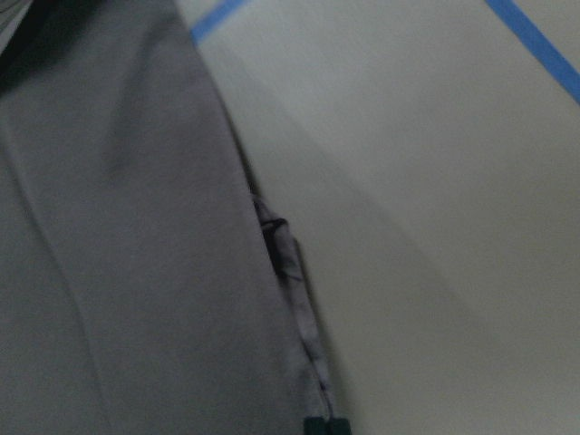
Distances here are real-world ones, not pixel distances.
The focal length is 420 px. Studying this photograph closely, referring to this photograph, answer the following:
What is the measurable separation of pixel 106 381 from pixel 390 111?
21.5 cm

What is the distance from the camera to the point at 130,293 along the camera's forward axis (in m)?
0.233

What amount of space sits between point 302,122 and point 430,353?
13.9cm

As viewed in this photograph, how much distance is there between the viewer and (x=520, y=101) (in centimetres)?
21.2

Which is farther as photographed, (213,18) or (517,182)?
(213,18)

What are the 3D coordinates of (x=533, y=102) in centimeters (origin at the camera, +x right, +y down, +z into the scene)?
(12.2, -5.7, 21.1)

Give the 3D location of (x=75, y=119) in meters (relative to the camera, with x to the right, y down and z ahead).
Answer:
(-0.126, -0.057, 0.245)

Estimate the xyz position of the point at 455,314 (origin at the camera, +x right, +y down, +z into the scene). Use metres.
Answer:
(0.084, 0.050, 0.215)

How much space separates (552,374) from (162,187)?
22.5cm

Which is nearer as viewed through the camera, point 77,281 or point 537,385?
point 537,385

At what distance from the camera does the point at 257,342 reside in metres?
0.217

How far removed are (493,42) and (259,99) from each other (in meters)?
0.124

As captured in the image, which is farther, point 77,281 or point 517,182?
point 77,281

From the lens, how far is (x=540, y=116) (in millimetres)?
210

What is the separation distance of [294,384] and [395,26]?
0.631 feet

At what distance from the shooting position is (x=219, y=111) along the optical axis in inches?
9.19

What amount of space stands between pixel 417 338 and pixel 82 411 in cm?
19.2

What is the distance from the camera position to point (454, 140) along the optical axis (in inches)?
8.52

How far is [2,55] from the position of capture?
255 millimetres

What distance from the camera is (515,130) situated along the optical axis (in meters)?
0.212

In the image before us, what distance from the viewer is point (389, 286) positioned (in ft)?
0.720
